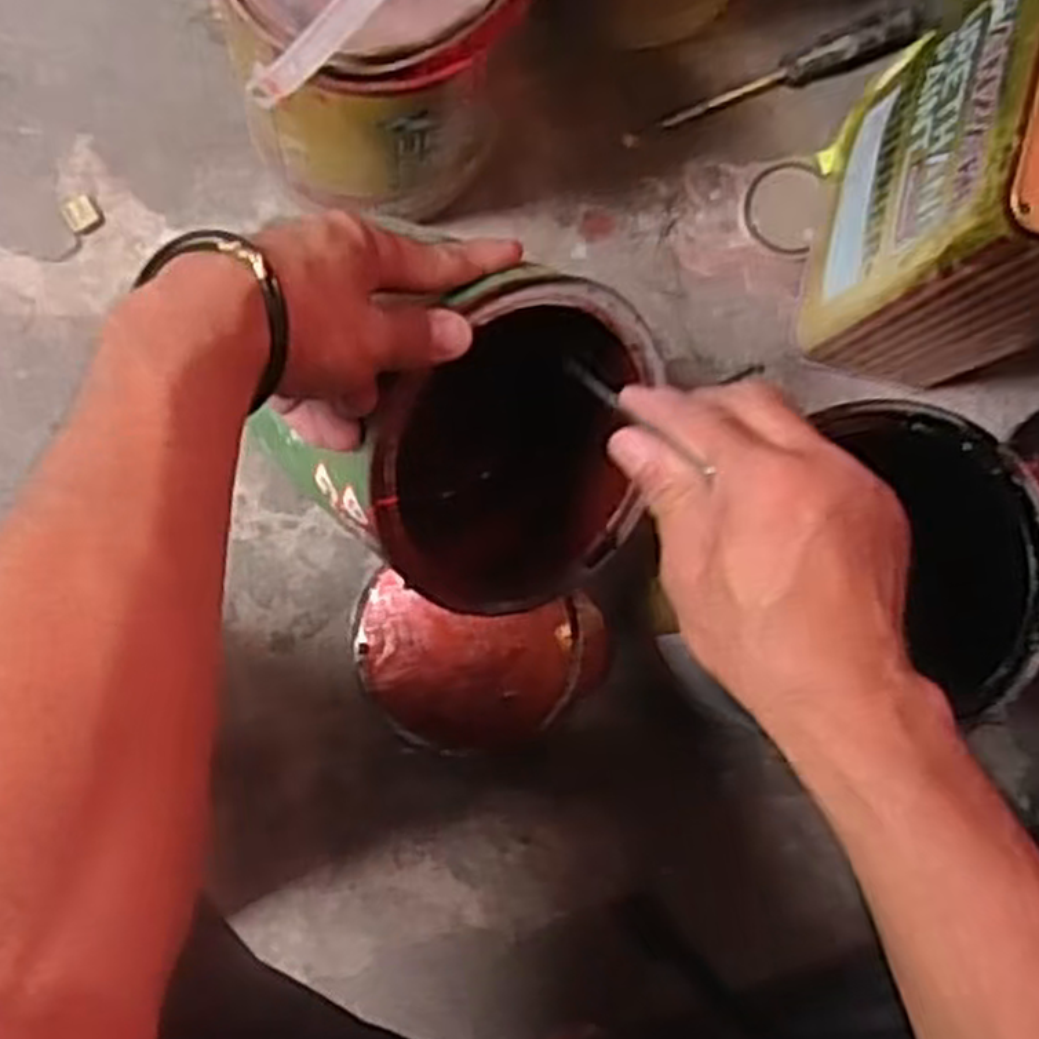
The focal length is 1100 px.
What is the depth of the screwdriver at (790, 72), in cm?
71.2
